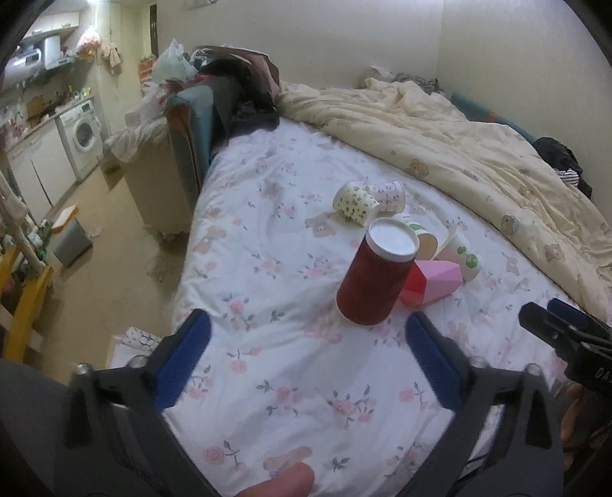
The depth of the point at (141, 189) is 0.720 m.
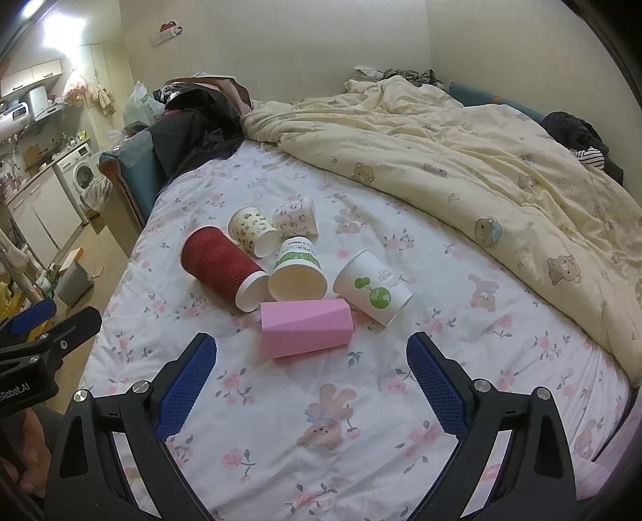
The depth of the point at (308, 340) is 0.251 m.
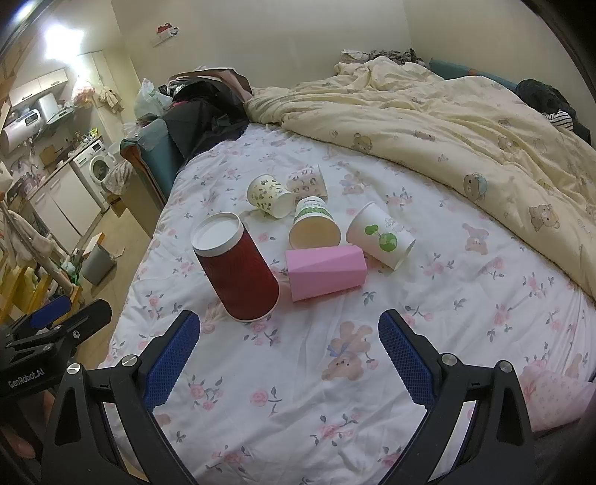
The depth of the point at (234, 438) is 0.173 m.
